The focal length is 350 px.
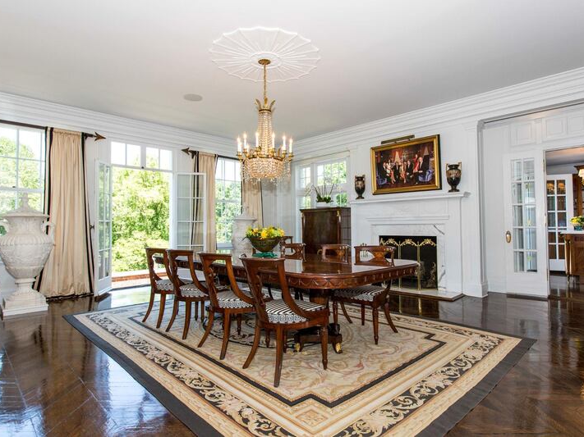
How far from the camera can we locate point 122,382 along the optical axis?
2.42 meters

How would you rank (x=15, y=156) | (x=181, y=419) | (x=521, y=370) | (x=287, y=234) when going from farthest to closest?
(x=287, y=234) → (x=15, y=156) → (x=521, y=370) → (x=181, y=419)

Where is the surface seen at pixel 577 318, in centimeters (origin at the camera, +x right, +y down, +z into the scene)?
(312, 110, 374)

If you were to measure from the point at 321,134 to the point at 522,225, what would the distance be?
3.88 m

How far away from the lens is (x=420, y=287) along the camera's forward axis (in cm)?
546

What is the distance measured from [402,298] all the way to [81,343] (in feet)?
12.9

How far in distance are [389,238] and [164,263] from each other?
3805 mm

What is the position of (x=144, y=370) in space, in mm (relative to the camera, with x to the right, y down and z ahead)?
(-1071, 1111, 2609)

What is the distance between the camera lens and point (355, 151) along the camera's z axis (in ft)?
21.5

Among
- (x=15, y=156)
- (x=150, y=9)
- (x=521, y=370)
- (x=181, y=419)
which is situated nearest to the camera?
(x=181, y=419)

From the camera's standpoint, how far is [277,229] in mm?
3820

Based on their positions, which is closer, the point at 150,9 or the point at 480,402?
the point at 480,402

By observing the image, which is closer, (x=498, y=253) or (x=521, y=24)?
(x=521, y=24)

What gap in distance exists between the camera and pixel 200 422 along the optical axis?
1.89 m

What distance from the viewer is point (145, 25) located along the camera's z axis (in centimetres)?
326

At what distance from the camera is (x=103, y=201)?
19.0ft

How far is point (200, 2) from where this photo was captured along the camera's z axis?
9.56 feet

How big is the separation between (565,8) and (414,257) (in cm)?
373

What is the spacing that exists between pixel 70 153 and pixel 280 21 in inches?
161

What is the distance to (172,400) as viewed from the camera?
2.14 metres

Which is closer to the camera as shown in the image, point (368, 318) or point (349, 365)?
point (349, 365)

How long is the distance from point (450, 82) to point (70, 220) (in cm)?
577

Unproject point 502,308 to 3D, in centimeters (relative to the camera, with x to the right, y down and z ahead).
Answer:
(261, 112, 427)
